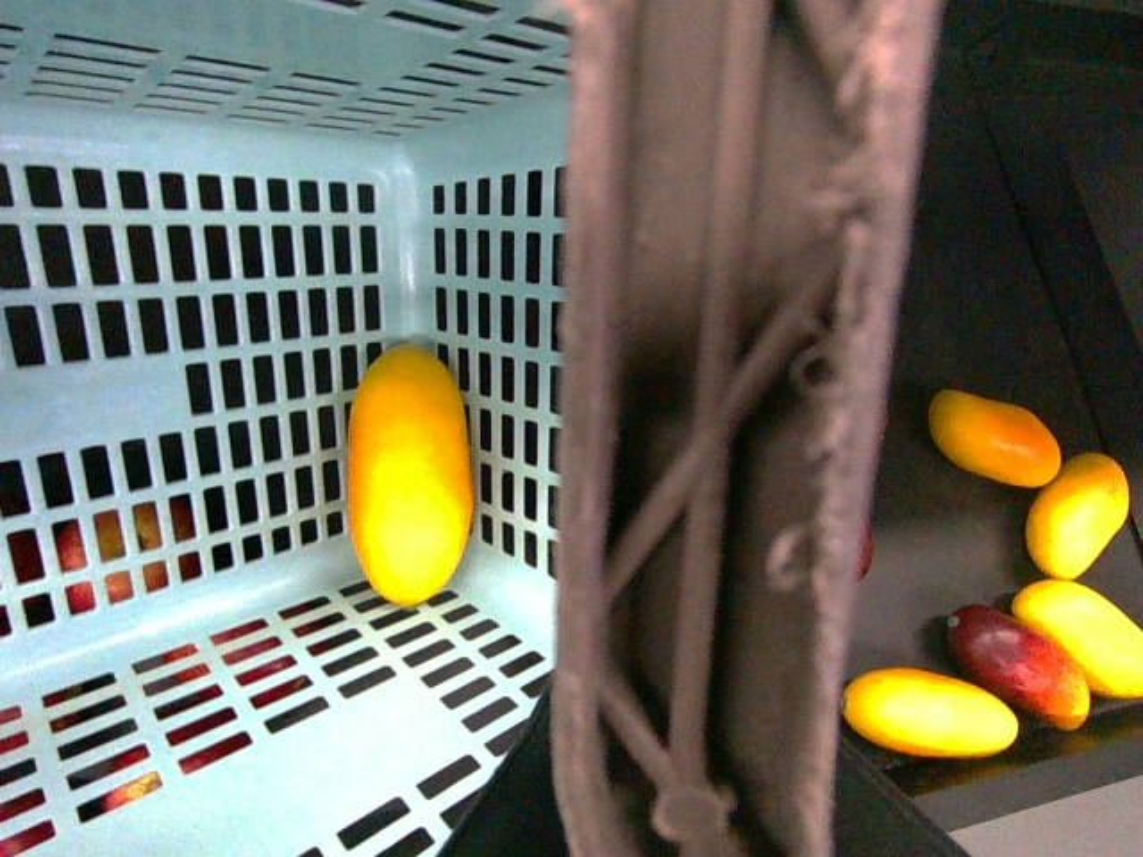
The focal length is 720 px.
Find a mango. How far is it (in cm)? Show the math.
Pixel: (409, 475)
Edge pixels: (410, 343), (410, 606)
Size in the image = 606 − 343 = 263 px
Real size ≈ 11.4 cm
Distance = focal length × real size ÷ size in the image = 720 × 11.4 ÷ 263 = 31.2 cm
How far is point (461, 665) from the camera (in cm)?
28.6
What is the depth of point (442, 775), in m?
0.252
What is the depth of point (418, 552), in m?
0.295
